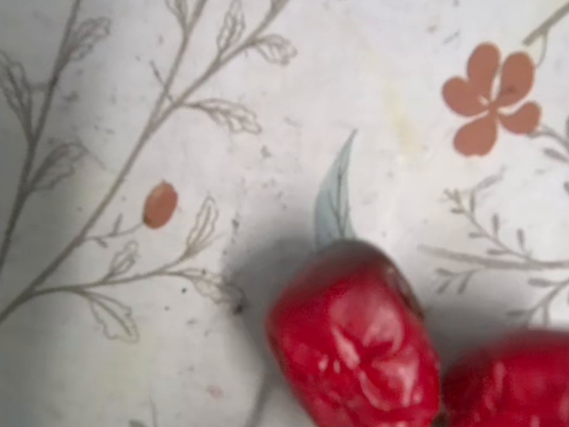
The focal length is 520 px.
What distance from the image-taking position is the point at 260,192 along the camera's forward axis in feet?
0.319

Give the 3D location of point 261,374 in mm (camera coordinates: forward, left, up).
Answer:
(94, 4, -28)

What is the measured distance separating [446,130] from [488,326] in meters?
0.035

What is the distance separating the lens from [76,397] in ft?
0.300

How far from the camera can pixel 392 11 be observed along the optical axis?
0.102 m

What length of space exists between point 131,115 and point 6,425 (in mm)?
57

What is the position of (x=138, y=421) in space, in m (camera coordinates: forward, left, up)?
(0.092, 0.027, -0.036)

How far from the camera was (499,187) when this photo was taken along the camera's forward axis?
100 mm

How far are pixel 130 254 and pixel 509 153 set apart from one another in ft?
0.238

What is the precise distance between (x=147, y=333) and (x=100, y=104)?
4.0 cm

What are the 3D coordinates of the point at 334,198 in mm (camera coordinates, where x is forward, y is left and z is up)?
(98, -9, 2)

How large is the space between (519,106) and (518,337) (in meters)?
0.040

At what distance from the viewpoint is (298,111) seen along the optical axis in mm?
99

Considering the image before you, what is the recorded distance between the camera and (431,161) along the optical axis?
0.327 feet

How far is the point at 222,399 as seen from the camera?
0.093m

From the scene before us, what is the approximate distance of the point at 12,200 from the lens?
0.311 ft

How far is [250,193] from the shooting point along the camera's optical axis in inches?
3.83
